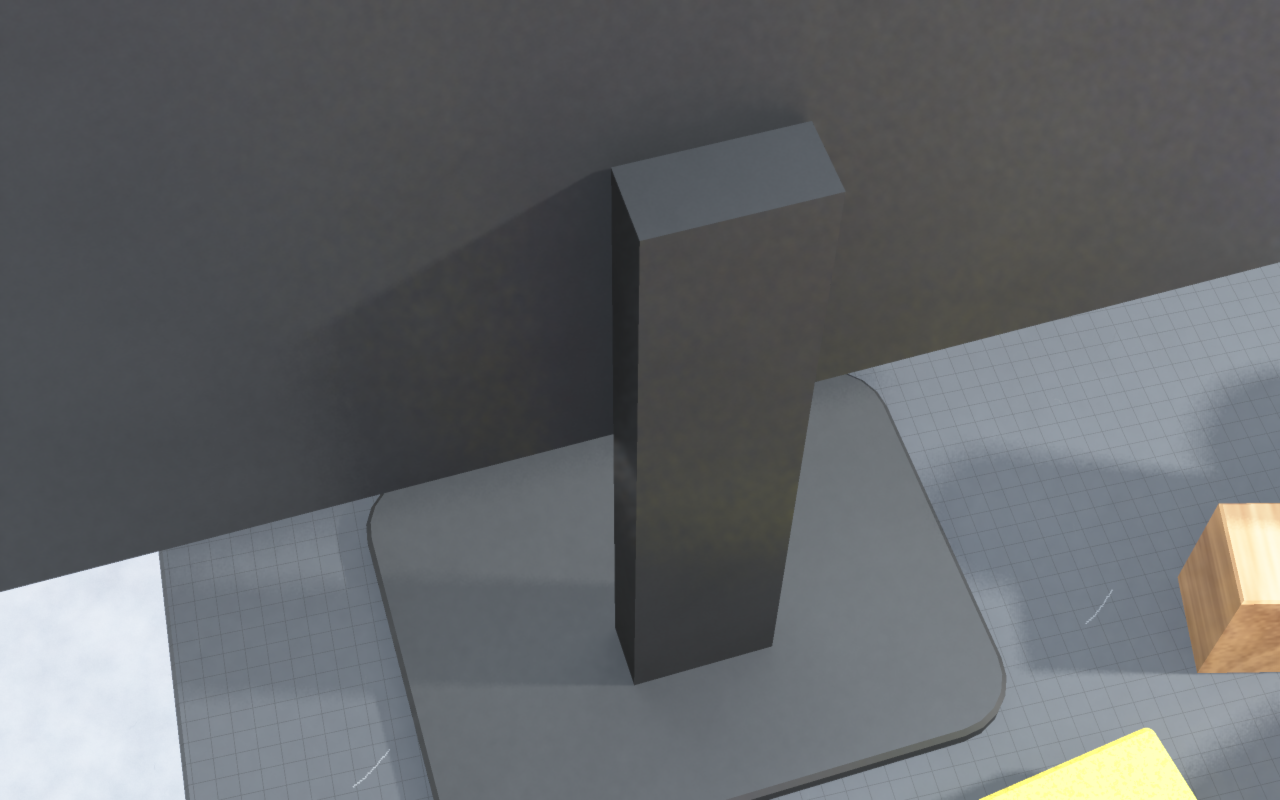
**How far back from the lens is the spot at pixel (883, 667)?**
26.9 in.

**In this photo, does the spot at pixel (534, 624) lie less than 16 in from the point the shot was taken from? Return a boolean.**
False

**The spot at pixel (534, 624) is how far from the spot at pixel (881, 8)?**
12.6 in.

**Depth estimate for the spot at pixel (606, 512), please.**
28.3 in.

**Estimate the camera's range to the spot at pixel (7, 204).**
16.2 in.

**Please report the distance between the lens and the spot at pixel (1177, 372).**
30.3 in.

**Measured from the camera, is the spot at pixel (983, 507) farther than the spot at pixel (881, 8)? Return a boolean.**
True

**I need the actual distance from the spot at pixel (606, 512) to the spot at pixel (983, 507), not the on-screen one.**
6.0 in.

